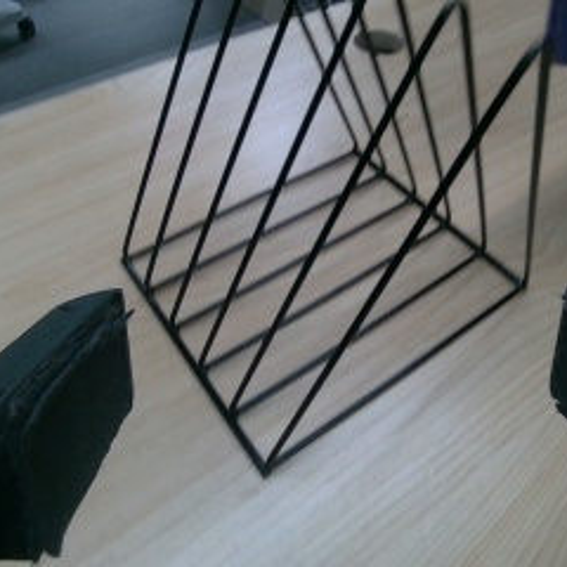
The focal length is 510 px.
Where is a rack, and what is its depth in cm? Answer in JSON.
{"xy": [341, 270], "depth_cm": 31.3}
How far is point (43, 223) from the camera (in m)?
0.334
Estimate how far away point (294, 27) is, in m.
0.506
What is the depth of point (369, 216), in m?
0.341
